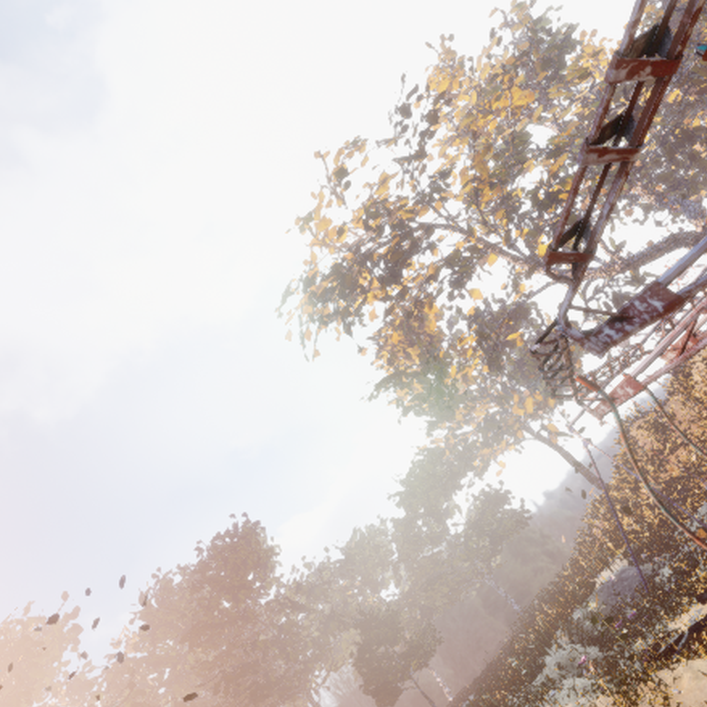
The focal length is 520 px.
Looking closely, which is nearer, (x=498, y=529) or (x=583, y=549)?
(x=583, y=549)

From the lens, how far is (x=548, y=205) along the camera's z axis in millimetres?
30867

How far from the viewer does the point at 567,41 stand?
143 ft

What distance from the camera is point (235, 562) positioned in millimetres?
52047

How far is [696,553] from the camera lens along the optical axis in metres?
20.0

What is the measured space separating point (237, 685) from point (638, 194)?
50.6 meters

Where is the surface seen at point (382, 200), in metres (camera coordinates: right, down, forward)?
(1.57, -9.18, 31.16)

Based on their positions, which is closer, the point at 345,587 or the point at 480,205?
the point at 480,205

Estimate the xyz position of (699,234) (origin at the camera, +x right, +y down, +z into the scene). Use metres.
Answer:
(22.42, -7.84, 36.20)

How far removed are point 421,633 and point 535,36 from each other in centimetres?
4692

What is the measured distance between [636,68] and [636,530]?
32.7 meters

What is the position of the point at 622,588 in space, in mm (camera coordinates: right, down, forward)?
(12024, 10648, 24689)

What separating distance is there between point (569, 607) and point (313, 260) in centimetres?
2259

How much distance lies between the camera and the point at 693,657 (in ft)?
37.9

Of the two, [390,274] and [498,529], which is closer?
[390,274]

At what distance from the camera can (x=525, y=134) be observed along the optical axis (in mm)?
37278

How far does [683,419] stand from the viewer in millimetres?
32366

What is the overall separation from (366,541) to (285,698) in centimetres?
2193

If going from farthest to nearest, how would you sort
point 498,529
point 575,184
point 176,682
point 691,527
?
point 176,682 → point 498,529 → point 691,527 → point 575,184

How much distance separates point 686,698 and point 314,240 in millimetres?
27314

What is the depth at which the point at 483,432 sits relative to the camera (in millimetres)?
51933

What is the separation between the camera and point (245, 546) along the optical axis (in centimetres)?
5307

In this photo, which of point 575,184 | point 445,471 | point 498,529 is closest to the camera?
point 575,184
